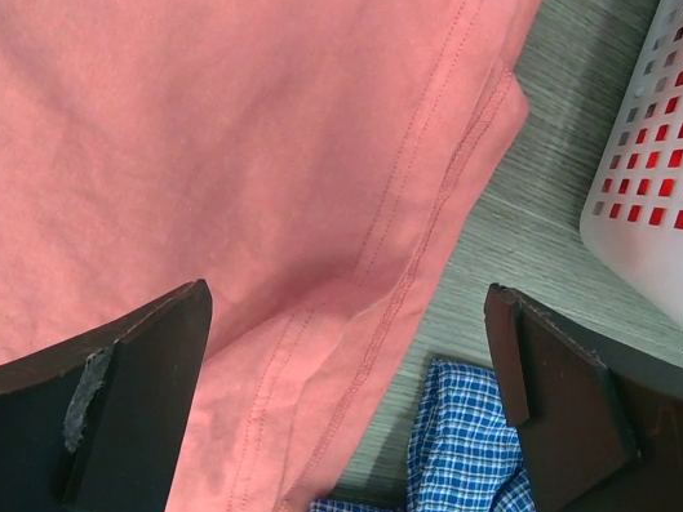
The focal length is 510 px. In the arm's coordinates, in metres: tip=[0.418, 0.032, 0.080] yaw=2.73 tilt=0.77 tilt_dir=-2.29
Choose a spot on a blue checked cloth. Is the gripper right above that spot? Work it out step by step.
Blue checked cloth: at (469, 493)
Going straight down, the gripper lands at: (308, 262)
Gap right in the image ≈ 0.068 m
Gap up in the image ≈ -0.105 m
Image right, in the arm's axes = (cos(yaw), sin(yaw)) = (cos(2.73), sin(2.73)) = (-0.916, 0.400)
Image up, in the arm's axes = (-sin(yaw), cos(yaw)) = (-0.400, -0.916)
Move = gap right × image right + gap up × image up = 0.068 × (-0.916, 0.400) + (-0.105) × (-0.400, -0.916) = (-0.020, 0.123) m
New position = tip + move = (0.418, 0.032) + (-0.020, 0.123) = (0.398, 0.155) m
Length of the move = √((-0.020)² + 0.123²) = 0.125 m
Lined up (within 0.02 m)? 0.125 ≥ 0.02, so no
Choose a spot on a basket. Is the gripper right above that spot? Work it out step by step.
Basket: at (675, 212)
Going straight down, the gripper lands at: (308, 262)
Gap right in the image ≈ 0.111 m
Gap up in the image ≈ 0.026 m
Image right, in the arm's axes = (cos(yaw), sin(yaw)) = (cos(2.73), sin(2.73)) = (-0.916, 0.400)
Image up, in the arm's axes = (-sin(yaw), cos(yaw)) = (-0.400, -0.916)
Move = gap right × image right + gap up × image up = 0.111 × (-0.916, 0.400) + 0.026 × (-0.400, -0.916) = (-0.112, 0.021) m
New position = tip + move = (0.418, 0.032) + (-0.112, 0.021) = (0.306, 0.053) m
Length of the move = √((-0.112)² + 0.021²) = 0.114 m
Lined up (within 0.02 m)? 0.114 ≥ 0.02, so no
